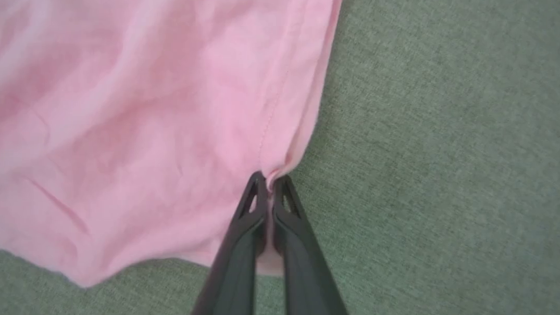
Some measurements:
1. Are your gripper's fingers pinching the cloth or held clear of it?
Pinching the cloth
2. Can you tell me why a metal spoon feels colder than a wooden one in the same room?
Metal conducts heat away from your skin faster than wood does.
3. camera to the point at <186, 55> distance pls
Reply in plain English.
The camera is 11.4 cm from the point at <186, 55>.
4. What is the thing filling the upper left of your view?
Pink fabric
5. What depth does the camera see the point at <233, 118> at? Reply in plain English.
11.4 cm, roughly.
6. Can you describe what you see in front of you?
A piece of pink fabric with soft folds lies over a plain green-grey surface. Two dark gripper fingers reach in from the bottom and pinch the fabric near its edge.
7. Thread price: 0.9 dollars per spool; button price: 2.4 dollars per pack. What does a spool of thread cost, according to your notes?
0.9 dollars
